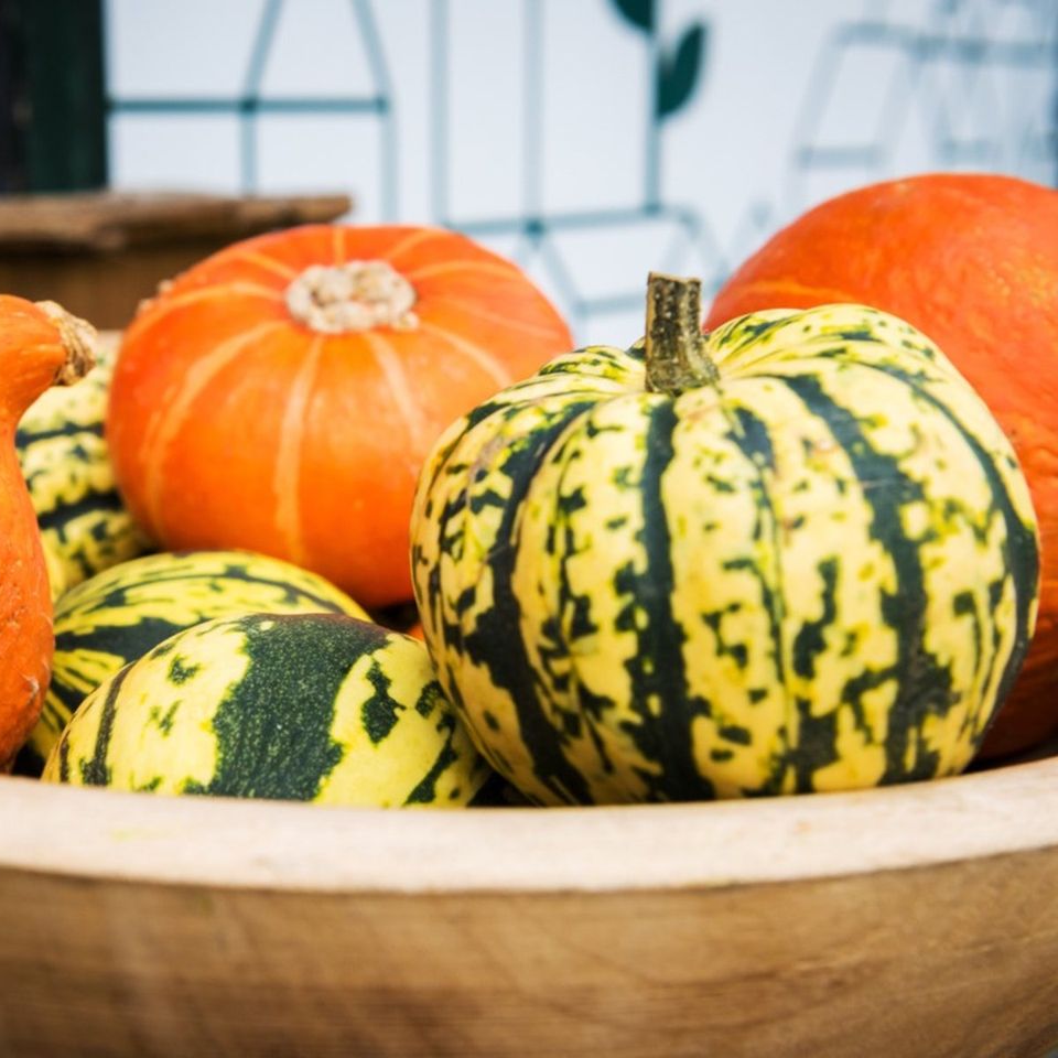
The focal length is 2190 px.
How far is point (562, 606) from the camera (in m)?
0.427
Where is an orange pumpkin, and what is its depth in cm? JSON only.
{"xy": [315, 391], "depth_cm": 61.1}
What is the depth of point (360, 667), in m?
0.489
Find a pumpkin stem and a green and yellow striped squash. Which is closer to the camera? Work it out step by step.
Pumpkin stem: at (352, 298), depth ~ 63.9 cm
Green and yellow striped squash: at (730, 560), depth ~ 41.7 cm
Depths: 41.7 < 63.9
Closer: green and yellow striped squash
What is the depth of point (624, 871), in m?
0.388
